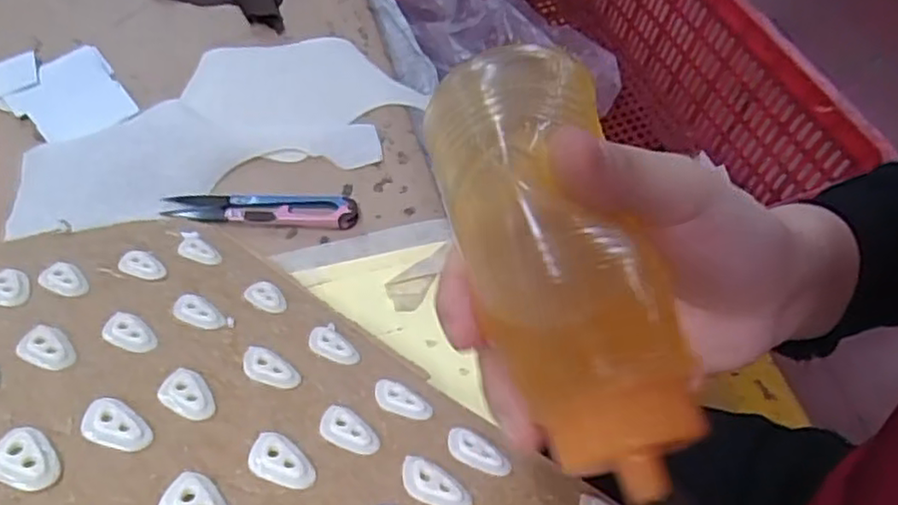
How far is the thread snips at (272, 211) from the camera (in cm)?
36.0
